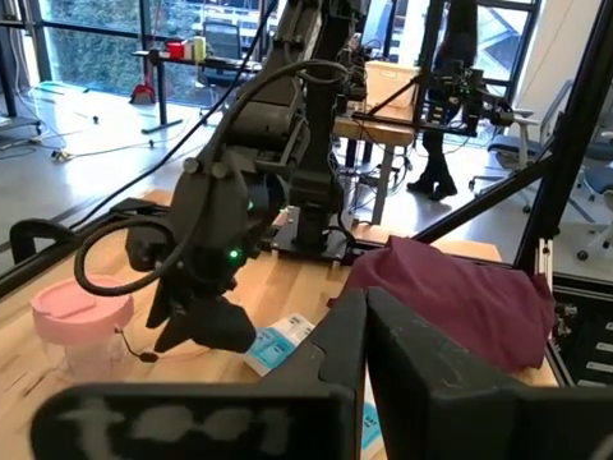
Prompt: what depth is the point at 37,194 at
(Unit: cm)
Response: Maybe 297.4cm.

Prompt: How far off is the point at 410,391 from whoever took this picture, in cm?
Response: It's about 6.7cm away.

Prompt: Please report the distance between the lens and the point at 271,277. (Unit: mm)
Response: Looks like 671mm.

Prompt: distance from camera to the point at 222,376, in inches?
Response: That's 18.6in.

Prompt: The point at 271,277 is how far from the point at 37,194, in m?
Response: My estimate is 2.948m.

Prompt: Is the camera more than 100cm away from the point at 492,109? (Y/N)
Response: Y

